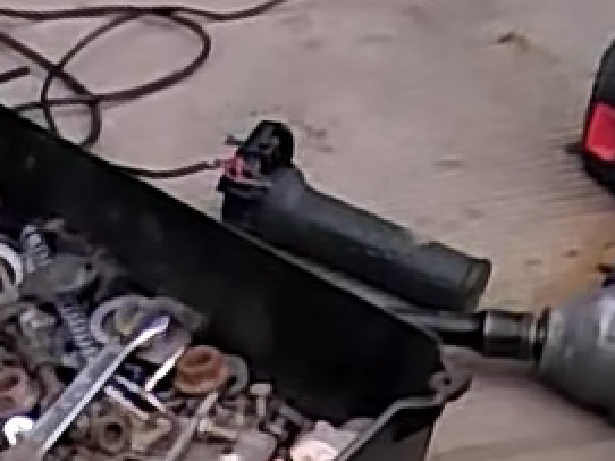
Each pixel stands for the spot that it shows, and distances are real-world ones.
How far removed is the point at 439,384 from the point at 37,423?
0.175m

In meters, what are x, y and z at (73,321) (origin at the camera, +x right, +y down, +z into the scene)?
(-0.110, 0.043, 0.634)

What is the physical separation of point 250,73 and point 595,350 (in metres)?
0.304

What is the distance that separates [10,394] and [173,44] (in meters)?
0.322

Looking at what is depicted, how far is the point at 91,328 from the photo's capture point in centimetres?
63.9

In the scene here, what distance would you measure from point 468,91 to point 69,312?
1.067ft

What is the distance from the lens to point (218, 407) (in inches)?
24.11

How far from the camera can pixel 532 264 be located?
0.747m

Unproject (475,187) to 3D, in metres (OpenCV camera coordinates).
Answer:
(0.093, -0.023, 0.798)

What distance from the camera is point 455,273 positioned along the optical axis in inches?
27.00

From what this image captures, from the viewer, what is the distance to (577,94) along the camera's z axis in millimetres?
868

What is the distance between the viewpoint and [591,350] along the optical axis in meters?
0.633

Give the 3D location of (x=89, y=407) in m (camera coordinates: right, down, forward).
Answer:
(-0.098, 0.080, 0.602)

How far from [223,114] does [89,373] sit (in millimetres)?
247

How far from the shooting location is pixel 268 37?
89.3 centimetres

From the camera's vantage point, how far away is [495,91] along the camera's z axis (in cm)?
85.6

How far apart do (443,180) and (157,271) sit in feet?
0.753

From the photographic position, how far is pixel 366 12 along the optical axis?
0.912 m
